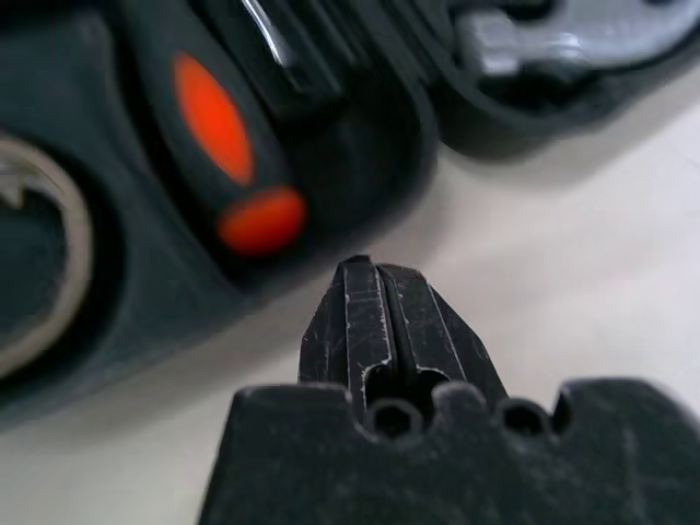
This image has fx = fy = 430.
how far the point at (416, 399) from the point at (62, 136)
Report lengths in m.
0.112 meters
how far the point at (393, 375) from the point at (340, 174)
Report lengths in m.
0.075 meters
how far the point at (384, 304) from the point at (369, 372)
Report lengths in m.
0.019 meters
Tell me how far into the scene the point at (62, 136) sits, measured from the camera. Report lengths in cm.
11.4 centimeters
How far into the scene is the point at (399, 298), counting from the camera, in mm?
81 millimeters
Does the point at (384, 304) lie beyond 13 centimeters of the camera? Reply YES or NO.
NO
